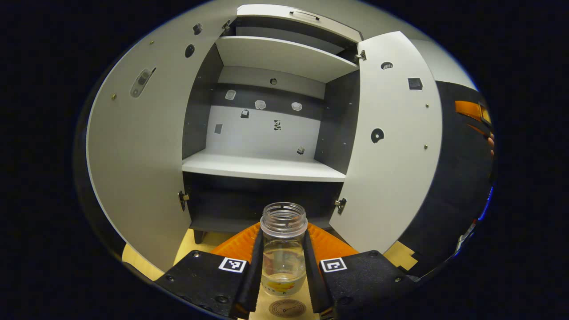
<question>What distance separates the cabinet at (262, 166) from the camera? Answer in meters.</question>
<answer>0.402 m</answer>
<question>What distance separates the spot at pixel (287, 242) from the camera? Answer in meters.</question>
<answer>0.106 m</answer>
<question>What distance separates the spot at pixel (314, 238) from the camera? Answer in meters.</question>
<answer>0.109 m</answer>
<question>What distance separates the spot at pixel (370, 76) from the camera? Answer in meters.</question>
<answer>0.288 m</answer>
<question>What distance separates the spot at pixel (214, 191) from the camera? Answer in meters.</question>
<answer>0.510 m</answer>
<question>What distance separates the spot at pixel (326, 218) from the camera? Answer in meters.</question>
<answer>0.435 m</answer>
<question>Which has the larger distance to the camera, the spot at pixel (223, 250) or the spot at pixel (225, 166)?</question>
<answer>the spot at pixel (225, 166)</answer>
